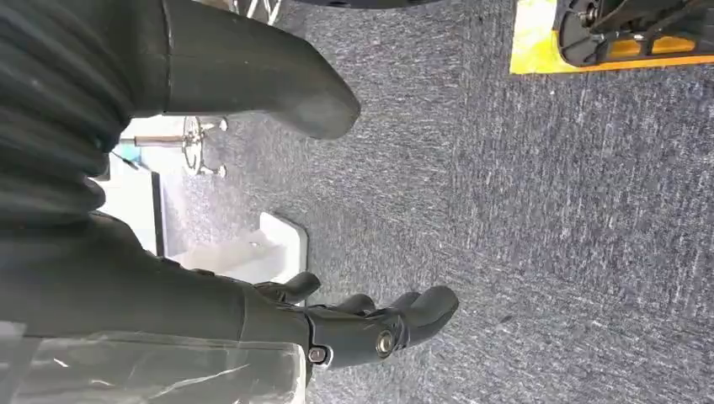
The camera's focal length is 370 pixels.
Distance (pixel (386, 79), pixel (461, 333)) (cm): 44
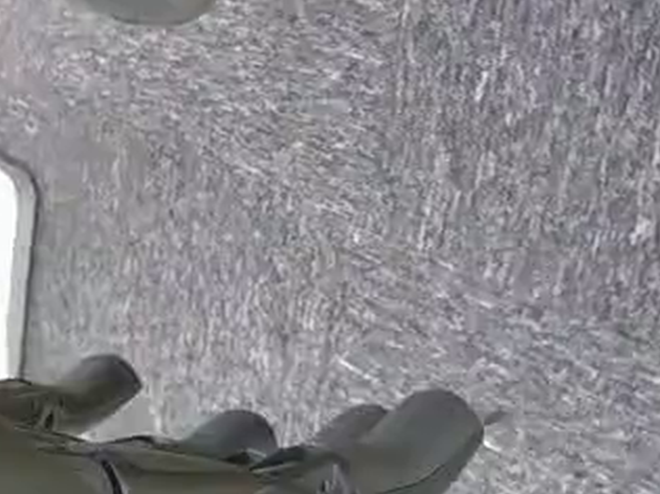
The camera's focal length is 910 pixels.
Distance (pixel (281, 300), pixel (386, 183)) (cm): 13
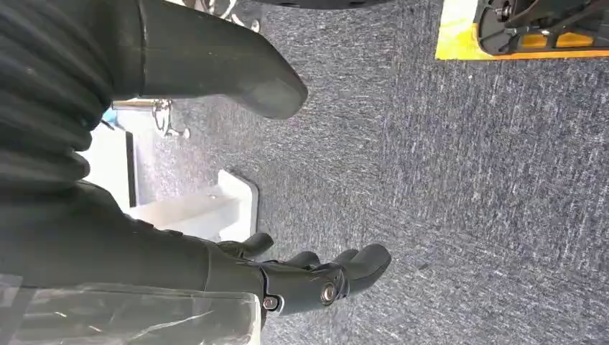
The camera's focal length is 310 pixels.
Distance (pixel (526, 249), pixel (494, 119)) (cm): 18
